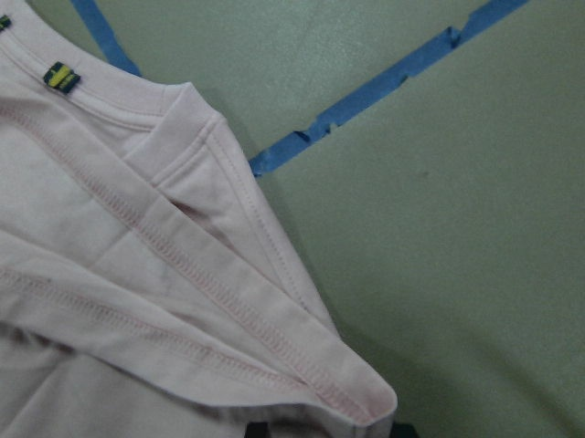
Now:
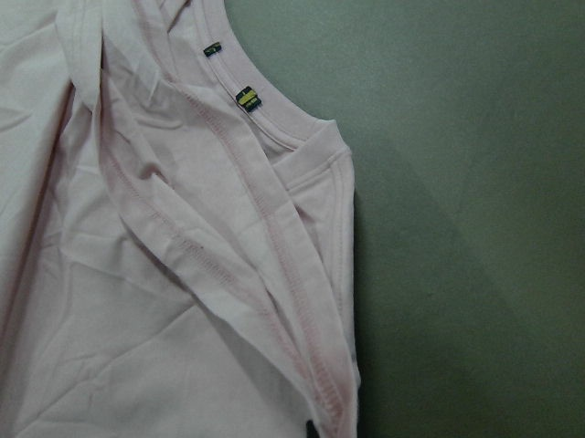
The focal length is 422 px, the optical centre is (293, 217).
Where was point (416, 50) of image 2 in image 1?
out of view
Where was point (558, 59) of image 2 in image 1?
out of view
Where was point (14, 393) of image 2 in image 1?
out of view
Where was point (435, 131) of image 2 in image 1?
out of view
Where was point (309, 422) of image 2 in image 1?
out of view
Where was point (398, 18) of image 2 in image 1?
out of view
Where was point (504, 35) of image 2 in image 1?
out of view
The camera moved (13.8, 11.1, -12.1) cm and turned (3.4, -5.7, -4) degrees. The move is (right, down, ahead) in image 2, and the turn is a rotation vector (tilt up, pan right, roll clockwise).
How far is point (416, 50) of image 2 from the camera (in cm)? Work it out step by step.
Match in image 1: out of view, so can't triangulate
Estimated depth ~ 25.6 cm
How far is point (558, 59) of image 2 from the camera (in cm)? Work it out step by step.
Match in image 1: out of view, so can't triangulate
Estimated depth ~ 23.7 cm
